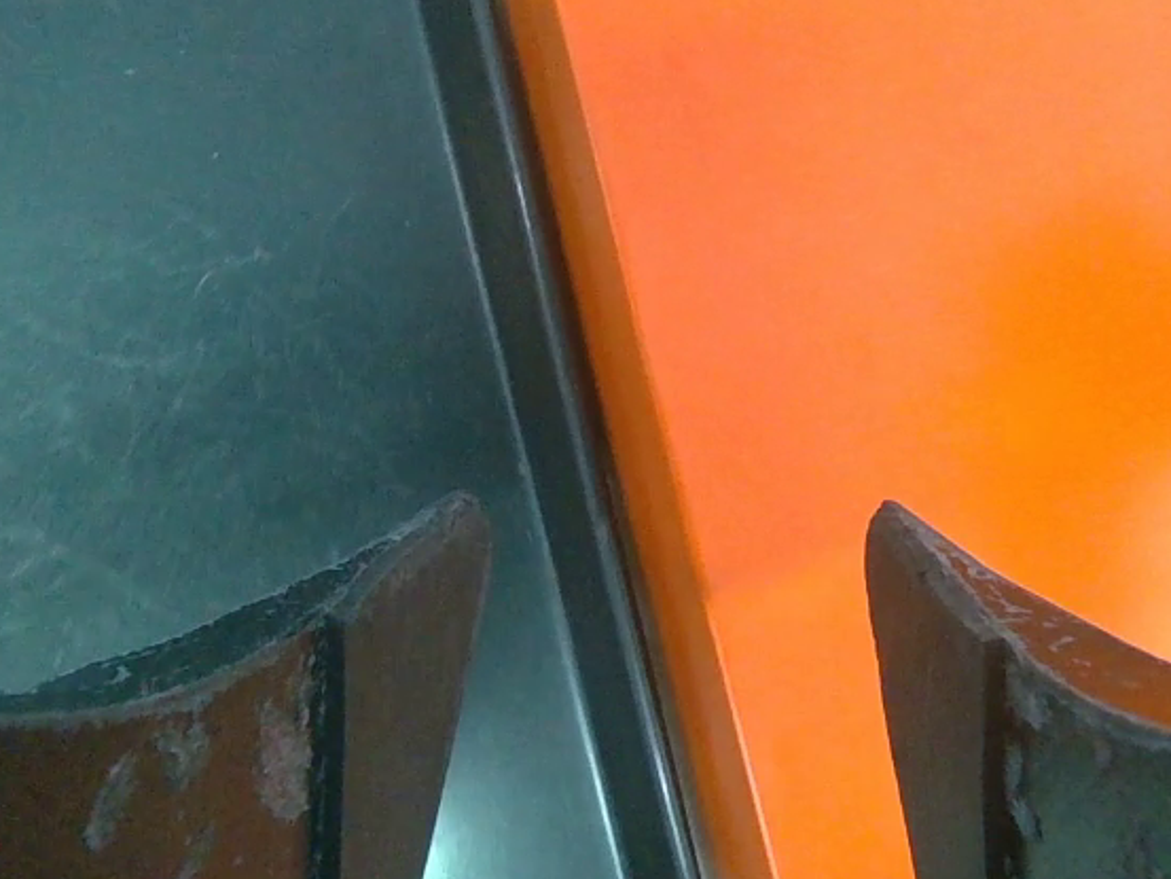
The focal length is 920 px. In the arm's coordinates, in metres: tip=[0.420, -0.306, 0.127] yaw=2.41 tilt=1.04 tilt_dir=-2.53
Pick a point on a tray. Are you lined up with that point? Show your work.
Tray: at (134, 272)
Spot straight below the gripper: (554, 506)
Offset right in the image: about -0.100 m
Offset up in the image: about 0.053 m
Image right, in the arm's axes = (cos(yaw), sin(yaw)) = (cos(2.41), sin(2.41)) = (-0.744, 0.668)
Image up, in the arm's axes = (-sin(yaw), cos(yaw)) = (-0.668, -0.744)
Move = offset right * image right + offset up * image up = -0.100 * (-0.744, 0.668) + 0.053 * (-0.668, -0.744) = (0.039, -0.106) m
Target = tip + move = (0.420, -0.306) + (0.039, -0.106) = (0.459, -0.412) m
Distance to move = sqrt(0.039^2 + (-0.106)^2) = 0.113 m
Lined up (within 0.02 m)? 0.113 >= 0.02, so no
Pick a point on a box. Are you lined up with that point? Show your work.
Box: at (962, 272)
Spot straight below the gripper: (554, 506)
Offset right in the image: about 0.080 m
Offset up in the image: about 0.054 m
Image right, in the arm's axes = (cos(yaw), sin(yaw)) = (cos(2.41), sin(2.41)) = (-0.744, 0.668)
Image up, in the arm's axes = (-sin(yaw), cos(yaw)) = (-0.668, -0.744)
Move = offset right * image right + offset up * image up = 0.080 * (-0.744, 0.668) + 0.054 * (-0.668, -0.744) = (-0.096, 0.013) m
Target = tip + move = (0.420, -0.306) + (-0.096, 0.013) = (0.324, -0.293) m
Distance to move = sqrt((-0.096)^2 + 0.013^2) = 0.097 m
Lined up (within 0.02 m)? 0.097 >= 0.02, so no
